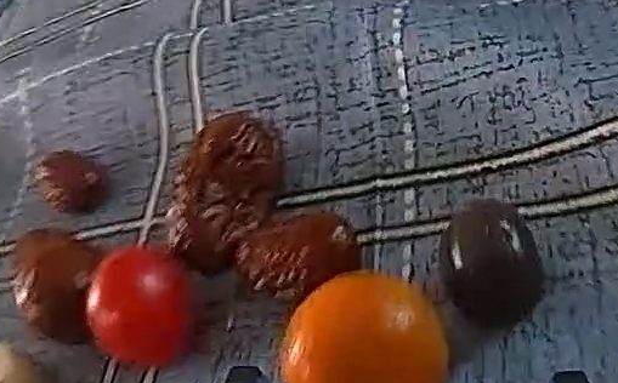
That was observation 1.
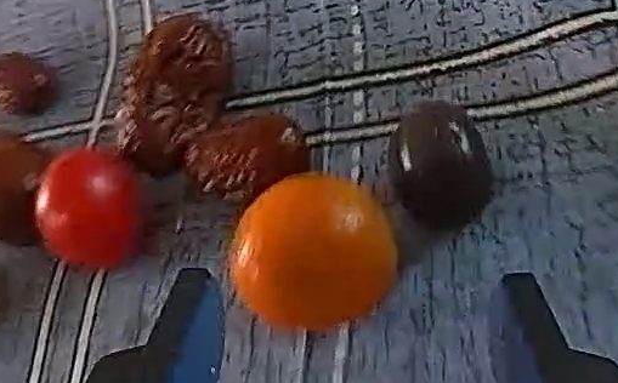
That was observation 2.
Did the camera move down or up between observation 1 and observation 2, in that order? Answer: Down.
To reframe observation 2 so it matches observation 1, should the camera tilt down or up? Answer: Up.
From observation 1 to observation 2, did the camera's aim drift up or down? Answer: Down.
